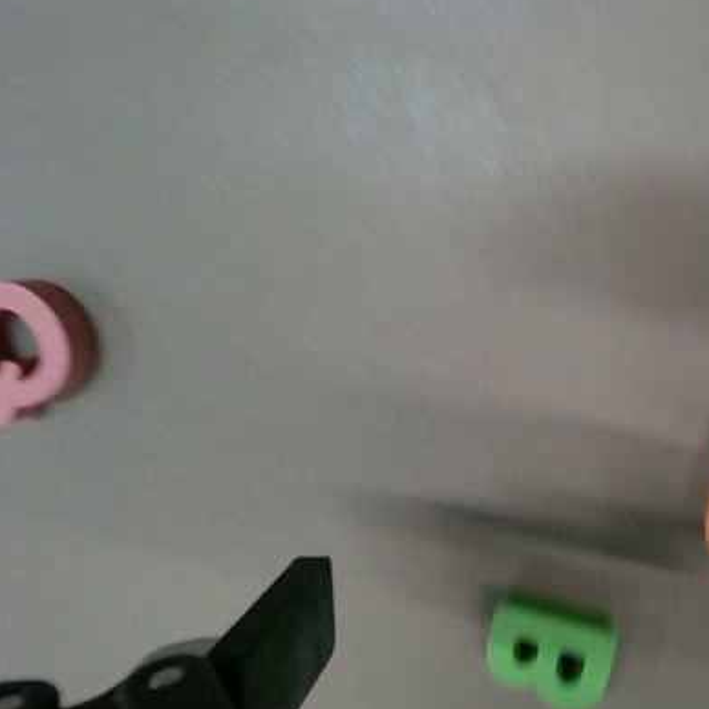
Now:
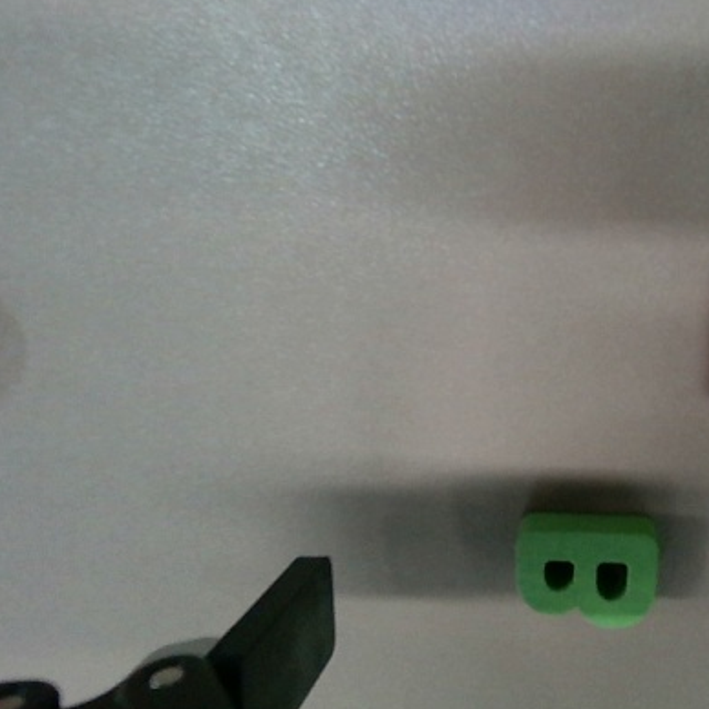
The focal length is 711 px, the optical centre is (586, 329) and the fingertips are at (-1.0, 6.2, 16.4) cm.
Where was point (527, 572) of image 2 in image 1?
[497, 644]
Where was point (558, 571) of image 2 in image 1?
[526, 648]
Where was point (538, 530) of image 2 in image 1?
[516, 607]
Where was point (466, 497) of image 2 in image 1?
[463, 559]
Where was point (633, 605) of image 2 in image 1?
[583, 695]
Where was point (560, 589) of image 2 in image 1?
[523, 665]
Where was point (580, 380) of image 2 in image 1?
[578, 484]
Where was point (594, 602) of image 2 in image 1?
[551, 684]
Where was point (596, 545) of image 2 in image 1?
[562, 632]
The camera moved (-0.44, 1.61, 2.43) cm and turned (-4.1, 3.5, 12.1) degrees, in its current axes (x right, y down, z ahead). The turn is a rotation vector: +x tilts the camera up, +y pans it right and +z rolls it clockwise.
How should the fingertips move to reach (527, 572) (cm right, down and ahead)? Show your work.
Match in image 1: (497, 644)
Lens distortion: small
Corrected for the turn = (497, 644) rotated by (4.1, -3.5, -12.1) degrees = (518, 603)
Shift in y = 603 − 572 = 31 px
Pixels from centre = 603 − 329 = 274 px
Depth = (focal length × move down − pixels from centre × move ahead) ÷ shift = (711 × 1.61 − 274 × 2.43) ÷ 31 = (1144.71 − 665.82) ÷ 31 = 478.89 ÷ 31 = 15.4 cm
Right of the camera = (x − centre x) × depth ÷ focal length = (527 − 586) × 15.4 ÷ 711 = -1.3 cm
Down from the camera = (y − centre y) × depth ÷ focal length = (572 − 329) × 15.4 ÷ 711 = 5.3 cm
Offset = (right, down, depth) − fingertips = (-1.3, 5.3, 15.4) − (-1.0, 6.2, 16.4) = (-0.3, -0.9, -1.0) cm
Would closing now pinch that exact spot? maybe
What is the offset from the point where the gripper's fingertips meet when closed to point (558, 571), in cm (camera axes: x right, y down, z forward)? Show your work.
Match in image 1: (526, 648)
Lens distortion: small
Corrected for the turn = (526, 648) rotated by (4.1, -3.5, -12.1) degrees = (546, 600)
Shift in y = 600 − 571 = 29 px
Pixels from centre = 600 − 329 = 271 px
Depth = (focal length × move down − pixels from centre × move ahead) ÷ shift = (711 × 1.61 − 271 × 2.43) ÷ 29 = (1144.71 − 658.53) ÷ 29 = 486.18 ÷ 29 = 16.8 cm
Right of the camera = (x − centre x) × depth ÷ focal length = (558 − 586) × 16.8 ÷ 711 = -0.7 cm
Down from the camera = (y − centre y) × depth ÷ focal length = (571 − 329) × 16.8 ÷ 711 = 5.7 cm
Offset = (right, down, depth) − fingertips = (-0.7, 5.7, 16.8) − (-1.0, 6.2, 16.4) = (0.3, -0.5, 0.4) cm
Would closing now pinch that exact spot? yes
